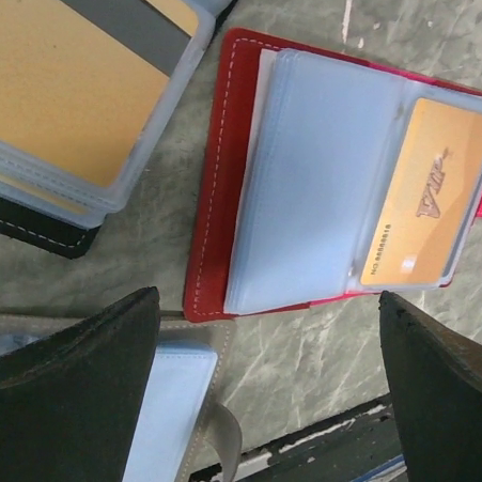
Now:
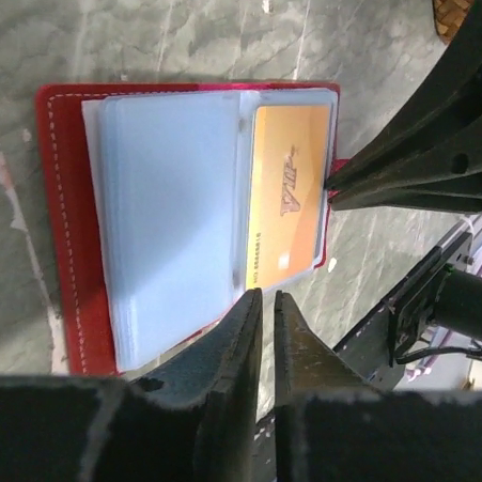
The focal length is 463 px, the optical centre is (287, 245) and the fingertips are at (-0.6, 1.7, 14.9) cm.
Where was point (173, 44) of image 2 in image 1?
[468, 9]
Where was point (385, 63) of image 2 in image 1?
out of view
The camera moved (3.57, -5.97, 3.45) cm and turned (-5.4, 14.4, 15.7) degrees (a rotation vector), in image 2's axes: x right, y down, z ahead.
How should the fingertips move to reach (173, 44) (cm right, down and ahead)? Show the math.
In image 1: (468, 9)
Lens distortion: small
With the camera's turn undone = (468, 9) rotated by (5.4, -14.4, -15.7) degrees = (276, -61)
Disparity in y = -61 − 44 = -105 px
Pixels from centre = -61 − 245 = -306 px
Depth = (focal length × move down − pixels from centre × move ahead) / disparity = (463 × (-5.97) − (-306) × 3.45) / (-105) = (-2764.11 − (-1055.7)) / (-105) = -1708.41 / (-105) = 16.3 cm
Right of the camera = (x − centre x) × depth / focal length = (173 − 287) × 16.3 / 463 = -4.0 cm
Down from the camera = (y − centre y) × depth / focal length = (44 − 245) × 16.3 / 463 = -7.1 cm
From the fingertips = (right, down, depth) − fingertips = (-4.0, -7.1, 16.3) − (-0.6, 1.7, 14.9) = (-3.4, -8.8, 1.4) cm
Between the fingers? no
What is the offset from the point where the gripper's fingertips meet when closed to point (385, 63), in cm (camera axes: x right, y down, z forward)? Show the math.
In image 1: out of view, so can't triangulate
Depth ≈ 28.1 cm
Right of the camera = (x − centre x) × depth / focal length = (385 − 287) × 28.1 / 463 = 5.9 cm
Down from the camera = (y − centre y) × depth / focal length = (63 − 245) × 28.1 / 463 = -11.0 cm
From the fingertips = (right, down, depth) − fingertips = (5.9, -11.0, 28.1) − (-0.6, 1.7, 14.9) = (6.5, -12.7, 13.2) cm
Between the fingers? no
